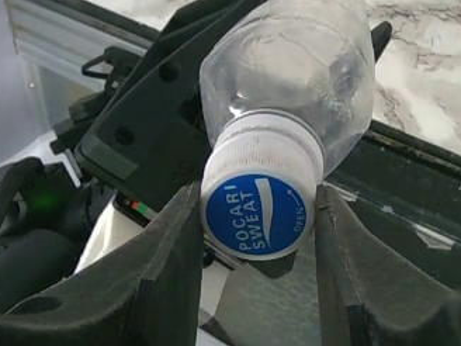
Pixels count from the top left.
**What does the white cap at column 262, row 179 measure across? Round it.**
Around 3cm.

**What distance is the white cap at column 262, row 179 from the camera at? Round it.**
Around 13cm.

